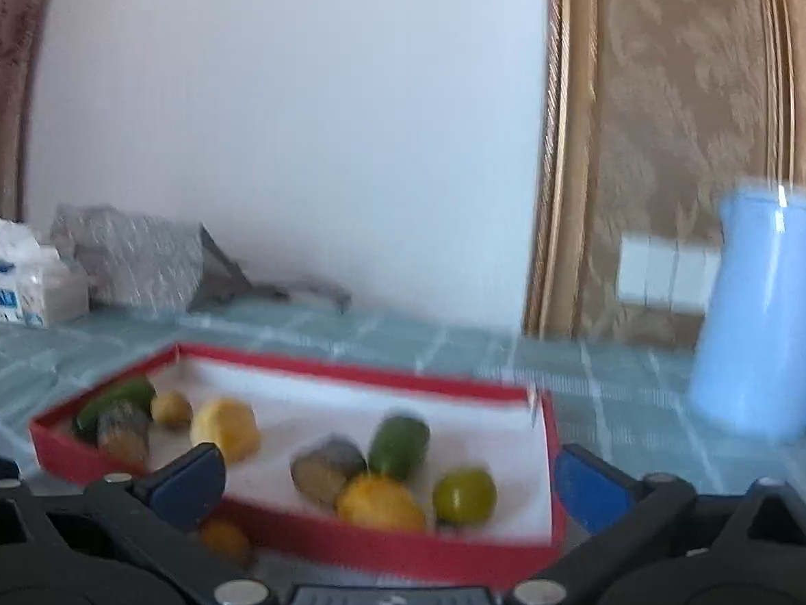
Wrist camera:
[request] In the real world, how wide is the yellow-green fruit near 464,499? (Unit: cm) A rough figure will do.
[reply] About 3 centimeters.
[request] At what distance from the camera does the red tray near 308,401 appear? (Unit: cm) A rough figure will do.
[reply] About 41 centimeters.
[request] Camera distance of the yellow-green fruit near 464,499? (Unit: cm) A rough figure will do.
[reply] About 26 centimeters.
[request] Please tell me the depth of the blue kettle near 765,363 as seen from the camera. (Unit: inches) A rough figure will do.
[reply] About 15 inches.
